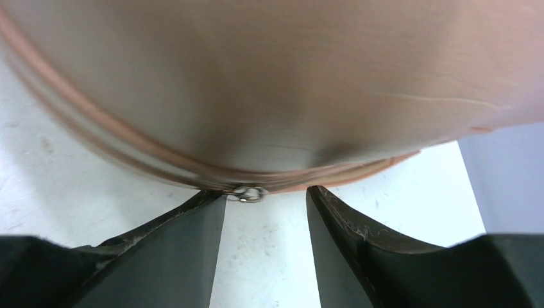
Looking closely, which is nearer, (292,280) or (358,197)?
(292,280)

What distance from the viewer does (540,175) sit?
474 mm

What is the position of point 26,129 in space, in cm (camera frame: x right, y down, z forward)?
(-14.8, -1.5, 16.7)

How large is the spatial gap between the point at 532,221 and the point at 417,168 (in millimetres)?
295

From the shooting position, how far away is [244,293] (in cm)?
24.0

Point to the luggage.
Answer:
[269,83]

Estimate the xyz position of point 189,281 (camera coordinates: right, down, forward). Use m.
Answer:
(-0.026, 0.041, 0.089)

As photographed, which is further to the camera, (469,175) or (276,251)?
(469,175)

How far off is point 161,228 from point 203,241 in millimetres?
28

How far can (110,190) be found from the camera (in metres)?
0.190

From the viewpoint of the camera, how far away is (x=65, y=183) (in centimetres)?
17.6

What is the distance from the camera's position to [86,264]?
0.044 m

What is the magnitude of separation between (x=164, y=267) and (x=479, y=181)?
2.153 ft

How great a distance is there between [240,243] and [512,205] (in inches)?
22.23

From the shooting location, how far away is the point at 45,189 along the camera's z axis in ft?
0.558

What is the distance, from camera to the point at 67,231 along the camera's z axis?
17.4cm

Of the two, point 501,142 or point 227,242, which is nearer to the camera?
point 227,242

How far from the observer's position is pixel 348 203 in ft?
1.076
